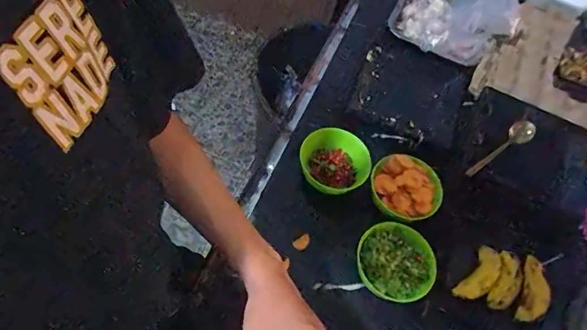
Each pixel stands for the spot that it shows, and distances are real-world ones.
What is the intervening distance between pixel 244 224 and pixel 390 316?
0.280 metres

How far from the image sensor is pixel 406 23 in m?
0.878

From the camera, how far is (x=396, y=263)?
0.592 meters

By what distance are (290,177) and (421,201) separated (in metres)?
0.209

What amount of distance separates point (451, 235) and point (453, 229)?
18mm

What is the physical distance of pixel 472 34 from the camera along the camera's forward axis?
863 millimetres

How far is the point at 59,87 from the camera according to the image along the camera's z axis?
23.4 centimetres

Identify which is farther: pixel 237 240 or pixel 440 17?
pixel 440 17

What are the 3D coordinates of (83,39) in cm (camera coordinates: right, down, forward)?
(-12.5, -7.4, 24.9)

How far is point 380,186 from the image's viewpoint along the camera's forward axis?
2.124ft

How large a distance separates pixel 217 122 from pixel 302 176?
0.173 metres

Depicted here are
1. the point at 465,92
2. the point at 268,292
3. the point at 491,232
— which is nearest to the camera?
the point at 268,292

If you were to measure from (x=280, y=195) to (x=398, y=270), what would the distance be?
0.214m

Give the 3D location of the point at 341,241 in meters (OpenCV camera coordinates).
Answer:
(0.073, 0.116, 0.638)

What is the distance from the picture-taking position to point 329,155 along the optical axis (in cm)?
68.6

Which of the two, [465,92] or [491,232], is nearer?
[491,232]

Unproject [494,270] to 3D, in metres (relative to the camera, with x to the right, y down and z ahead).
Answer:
(0.297, 0.156, 0.622)

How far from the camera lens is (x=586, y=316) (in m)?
0.584

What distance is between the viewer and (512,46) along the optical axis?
2.761 feet

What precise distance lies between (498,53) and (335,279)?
0.568 metres

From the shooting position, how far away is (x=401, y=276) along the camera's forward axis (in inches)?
22.94

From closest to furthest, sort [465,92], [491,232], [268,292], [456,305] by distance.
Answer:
1. [268,292]
2. [456,305]
3. [491,232]
4. [465,92]
